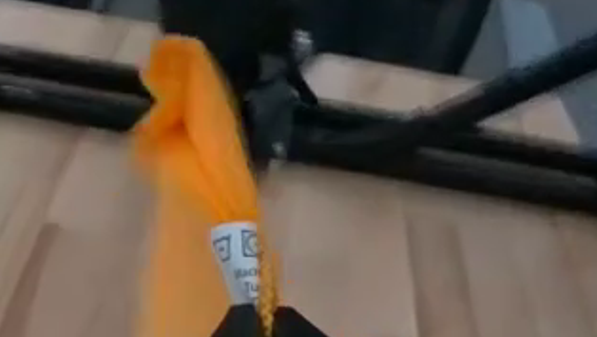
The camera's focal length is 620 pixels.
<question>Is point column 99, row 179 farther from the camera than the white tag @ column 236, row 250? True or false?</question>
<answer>True</answer>
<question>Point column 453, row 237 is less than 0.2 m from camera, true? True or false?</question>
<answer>False</answer>
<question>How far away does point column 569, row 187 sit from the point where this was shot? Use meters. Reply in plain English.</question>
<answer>The camera sees point column 569, row 187 at a depth of 0.582 m.</answer>
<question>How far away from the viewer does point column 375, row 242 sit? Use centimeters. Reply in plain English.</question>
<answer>From the lens, point column 375, row 242 is about 50.3 cm away.</answer>
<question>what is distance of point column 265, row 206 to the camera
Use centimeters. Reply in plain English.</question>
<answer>Looking through the camera, point column 265, row 206 is about 50.7 cm away.</answer>
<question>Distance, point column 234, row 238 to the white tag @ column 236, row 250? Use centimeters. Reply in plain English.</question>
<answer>The distance from point column 234, row 238 to the white tag @ column 236, row 250 is 0.2 cm.</answer>
